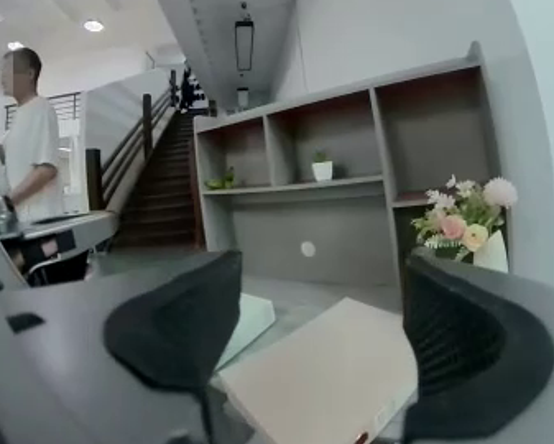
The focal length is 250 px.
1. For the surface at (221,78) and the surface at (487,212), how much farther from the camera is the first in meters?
By about 3.51 m.
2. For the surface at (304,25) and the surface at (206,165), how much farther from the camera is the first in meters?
By about 0.88 m.
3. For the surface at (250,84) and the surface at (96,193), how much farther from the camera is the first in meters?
By about 1.36 m.
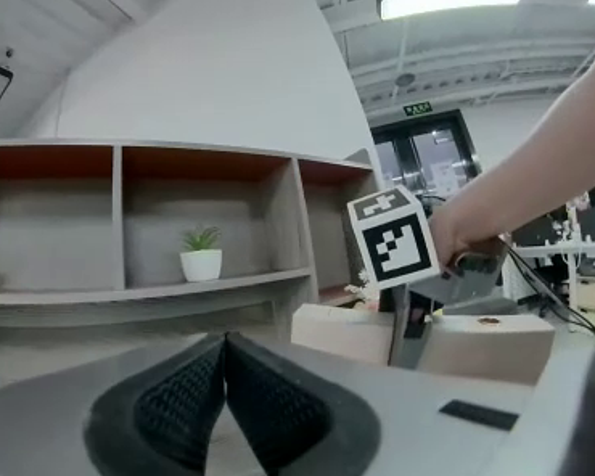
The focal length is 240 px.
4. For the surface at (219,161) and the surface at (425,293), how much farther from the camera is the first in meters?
By about 0.17 m.
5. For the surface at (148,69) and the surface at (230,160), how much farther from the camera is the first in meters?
By about 0.56 m.
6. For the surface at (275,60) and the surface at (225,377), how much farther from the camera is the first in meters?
By about 0.71 m.
